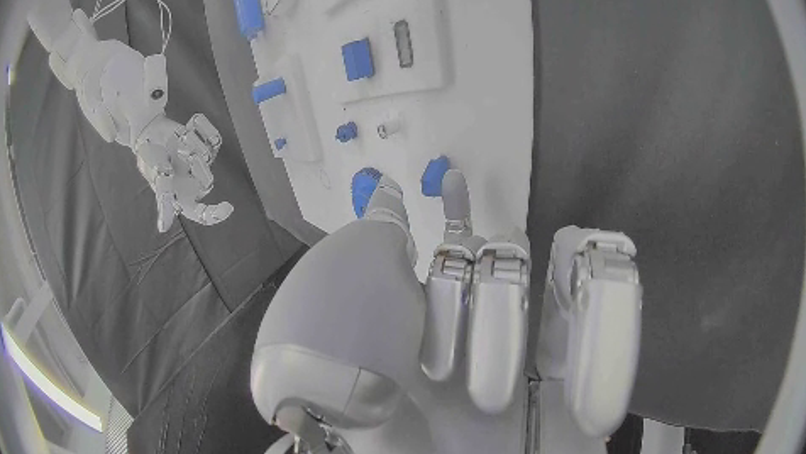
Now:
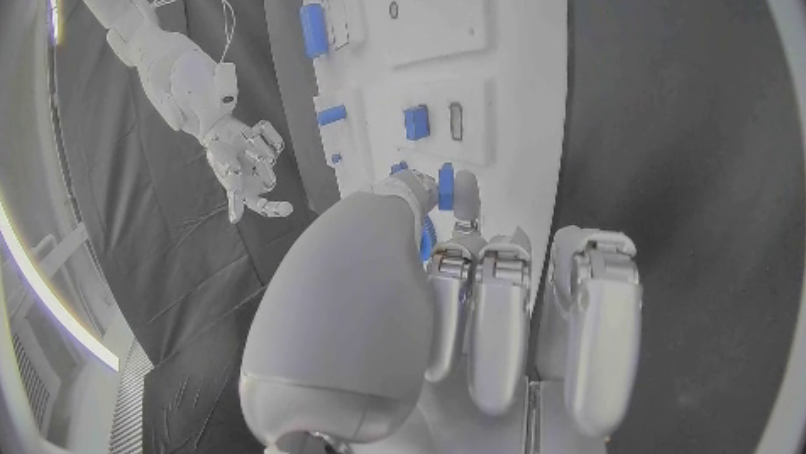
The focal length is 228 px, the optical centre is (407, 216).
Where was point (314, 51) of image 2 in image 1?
[249, 28]
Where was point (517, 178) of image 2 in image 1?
[483, 93]
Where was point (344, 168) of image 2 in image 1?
[291, 154]
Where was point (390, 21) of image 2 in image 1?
out of view
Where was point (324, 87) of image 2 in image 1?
[262, 67]
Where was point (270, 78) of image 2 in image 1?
[216, 90]
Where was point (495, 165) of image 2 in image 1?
[455, 84]
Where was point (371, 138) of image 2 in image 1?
[314, 107]
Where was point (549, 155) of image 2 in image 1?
[519, 51]
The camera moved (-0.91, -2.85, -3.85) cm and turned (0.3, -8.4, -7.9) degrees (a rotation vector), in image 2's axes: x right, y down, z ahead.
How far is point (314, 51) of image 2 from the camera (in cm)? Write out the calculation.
In image 1: (249, 28)
Lens distortion: too large to triangulate
Estimated depth ≈ 28.0 cm
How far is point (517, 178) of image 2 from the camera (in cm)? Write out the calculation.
In image 1: (483, 93)
Lens distortion: too large to triangulate
Estimated depth ≈ 15.6 cm
